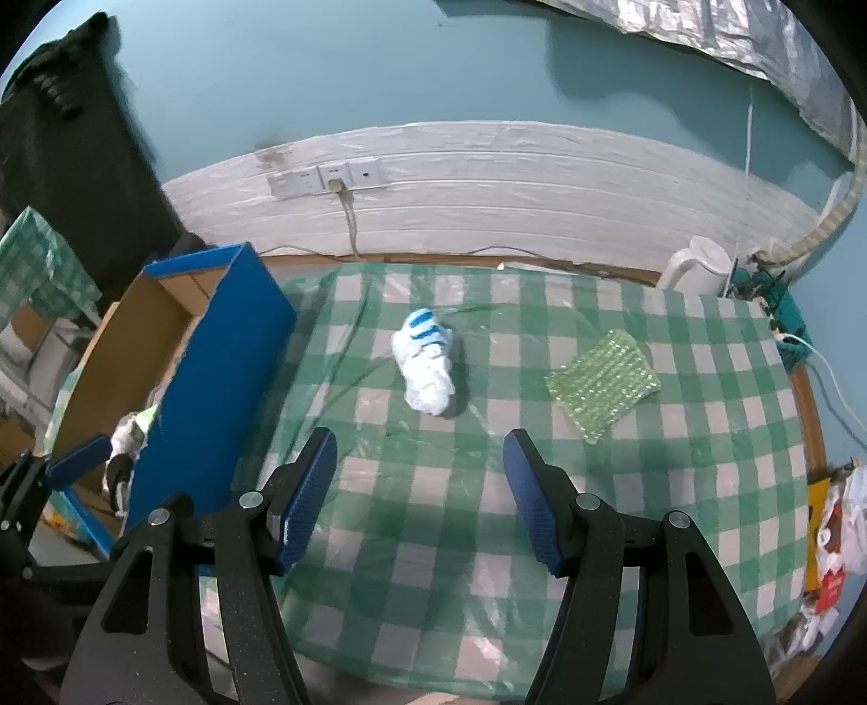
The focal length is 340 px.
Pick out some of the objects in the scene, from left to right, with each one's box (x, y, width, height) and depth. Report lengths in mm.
1. blue cardboard box: [53, 244, 243, 299], 227 mm
2. green checkered cloth: [236, 264, 571, 434], 216 mm
3. white wall socket: [267, 172, 34, 27], 792 mm
4. white wall socket: [290, 167, 36, 28], 769 mm
5. white wall socket: [318, 162, 34, 29], 740 mm
6. white wall socket: [348, 158, 37, 30], 732 mm
7. crumpled white plastic bag: [391, 309, 64, 106], 279 mm
8. green bubble wrap: [546, 330, 115, 114], 273 mm

